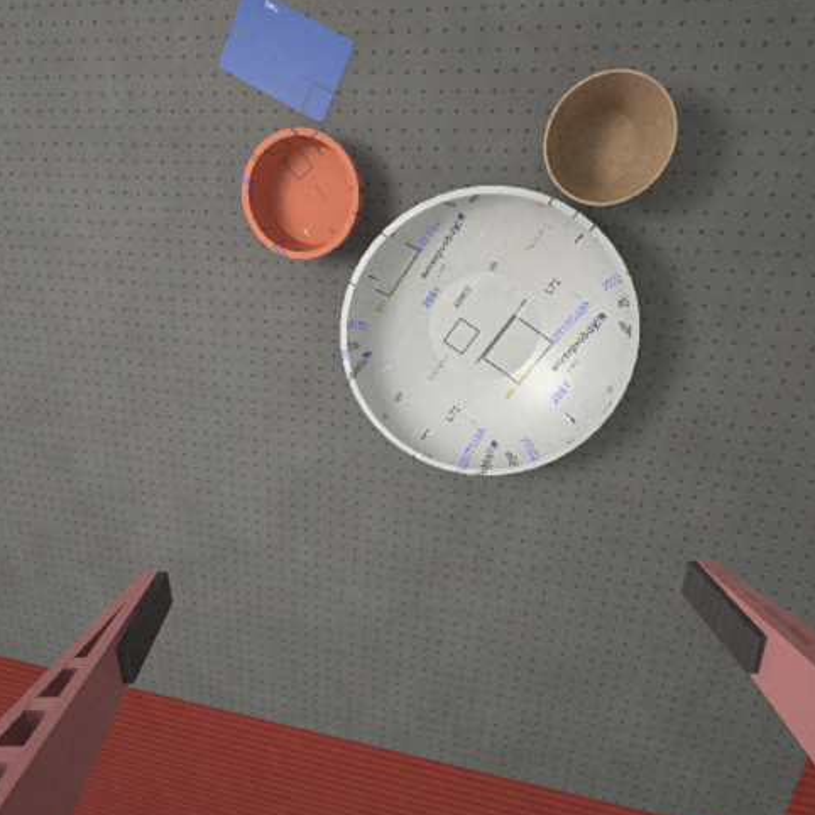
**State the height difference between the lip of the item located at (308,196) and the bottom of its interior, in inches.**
1.2

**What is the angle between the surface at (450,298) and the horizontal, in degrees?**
1

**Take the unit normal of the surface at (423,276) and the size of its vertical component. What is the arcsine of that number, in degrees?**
67

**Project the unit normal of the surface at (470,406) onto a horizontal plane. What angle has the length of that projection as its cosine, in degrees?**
66

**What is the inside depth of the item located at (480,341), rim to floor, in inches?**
1.9

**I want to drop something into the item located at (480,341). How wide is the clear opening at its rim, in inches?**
7.2

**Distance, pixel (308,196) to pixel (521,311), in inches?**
6.9

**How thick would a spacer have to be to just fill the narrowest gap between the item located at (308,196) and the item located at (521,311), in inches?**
0.8

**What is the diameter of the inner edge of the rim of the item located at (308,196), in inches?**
2.9

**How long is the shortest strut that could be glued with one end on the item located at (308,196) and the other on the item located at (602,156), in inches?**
4.7

